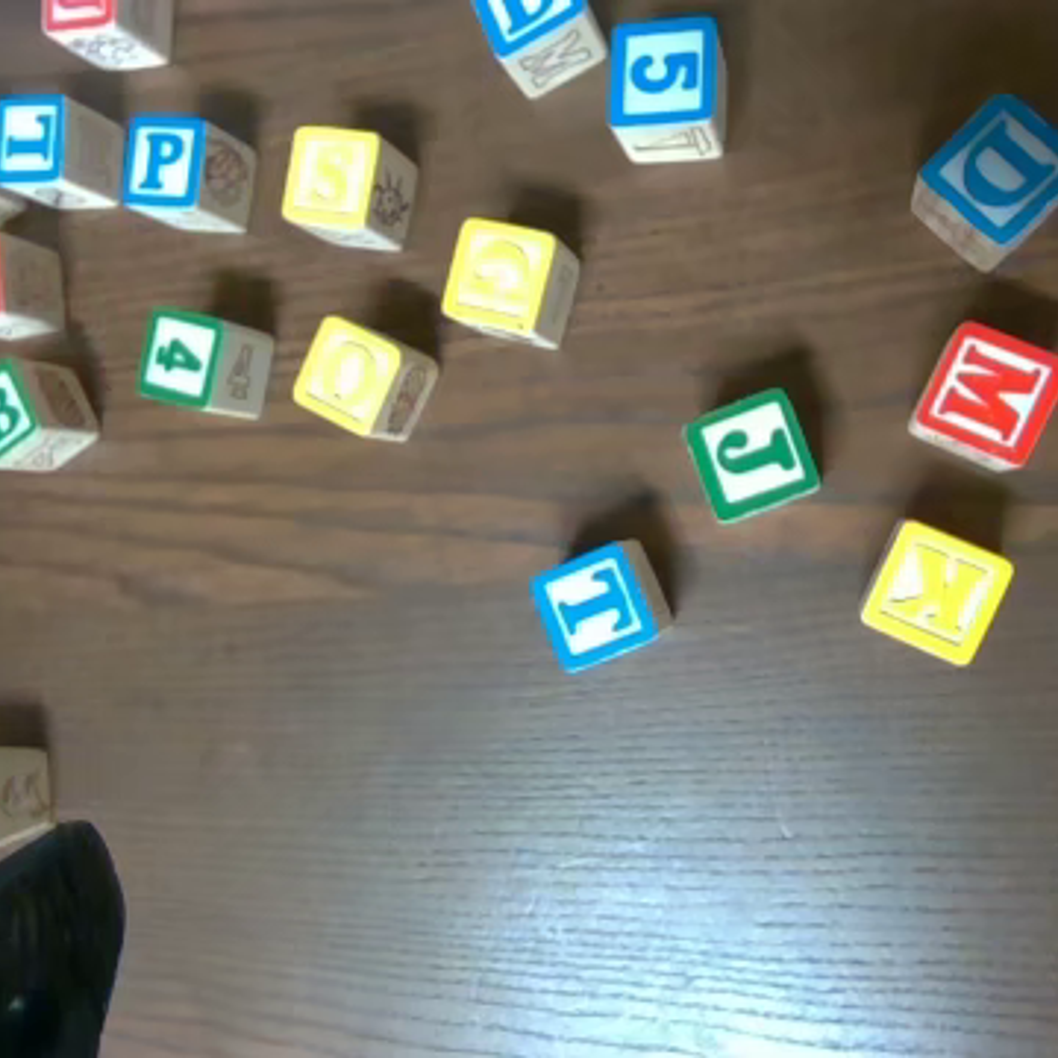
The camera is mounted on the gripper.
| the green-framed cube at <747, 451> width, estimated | 1.2 in. |
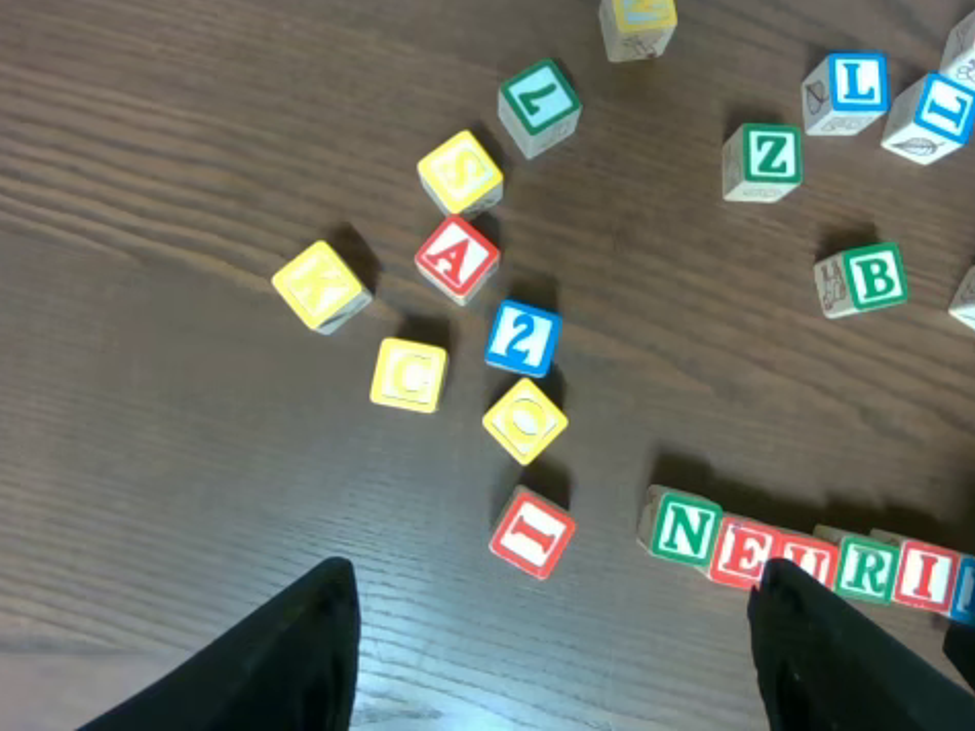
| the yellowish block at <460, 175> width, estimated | 1.3 in. |
